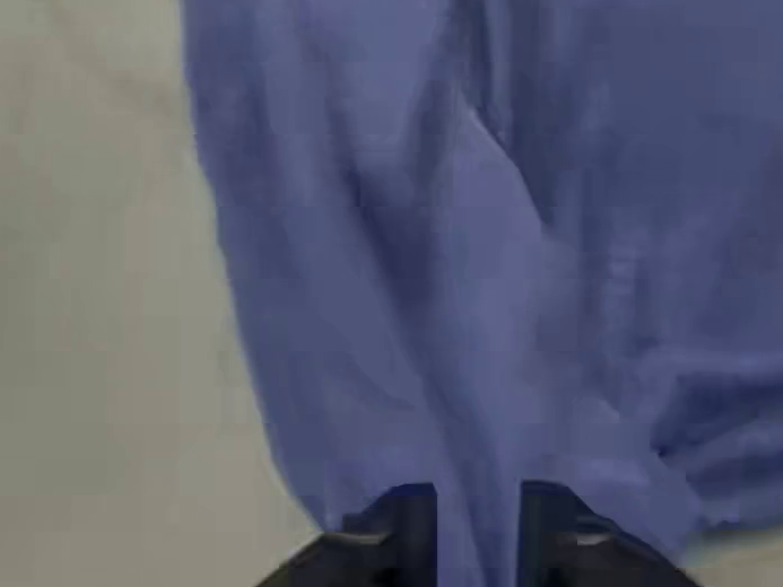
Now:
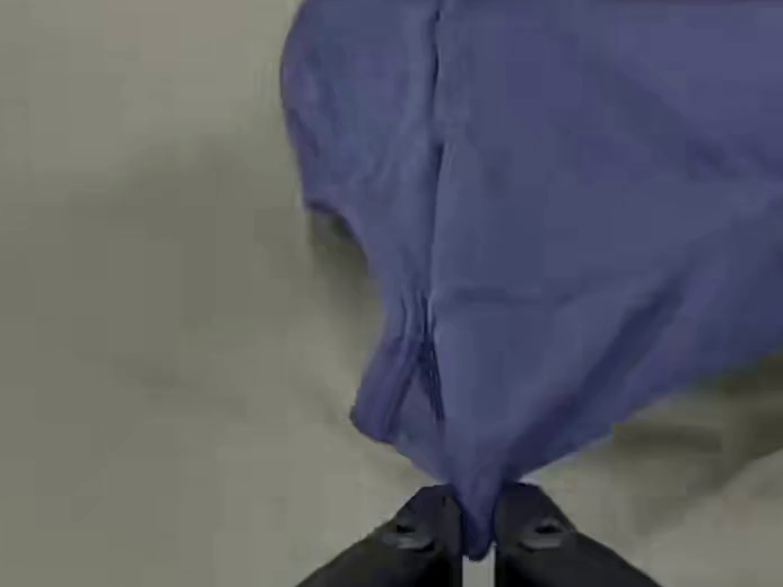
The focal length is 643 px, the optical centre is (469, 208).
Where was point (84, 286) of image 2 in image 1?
out of view
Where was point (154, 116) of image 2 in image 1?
out of view
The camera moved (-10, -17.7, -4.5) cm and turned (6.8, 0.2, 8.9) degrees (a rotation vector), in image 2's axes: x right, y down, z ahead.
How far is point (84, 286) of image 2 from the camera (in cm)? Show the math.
In image 1: out of view, so can't triangulate
Depth by eye ≈ 31.0 cm
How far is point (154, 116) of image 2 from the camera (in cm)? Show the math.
In image 1: out of view, so can't triangulate
Depth by eye ≈ 37.1 cm
